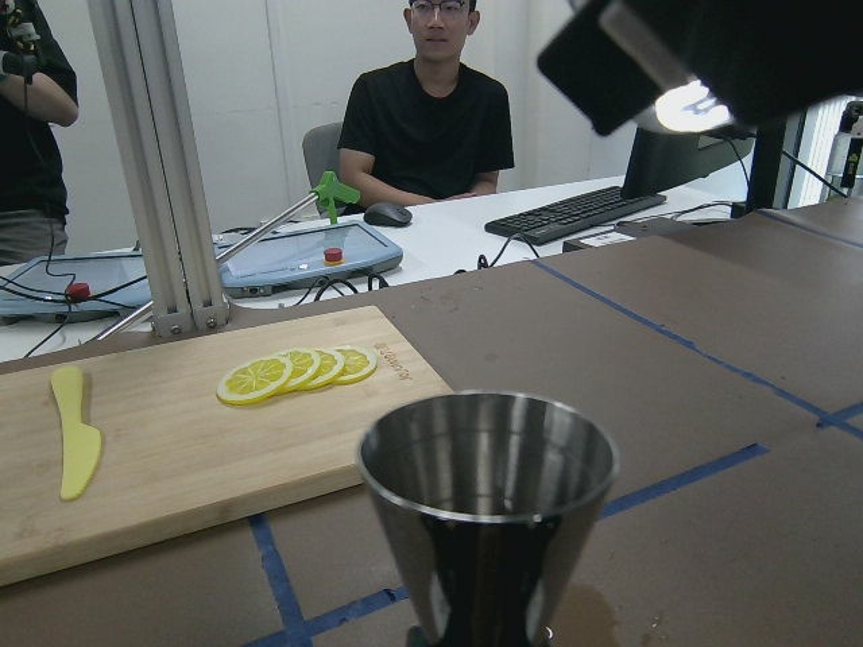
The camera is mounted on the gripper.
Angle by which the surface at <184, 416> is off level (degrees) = 0
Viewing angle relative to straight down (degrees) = 65
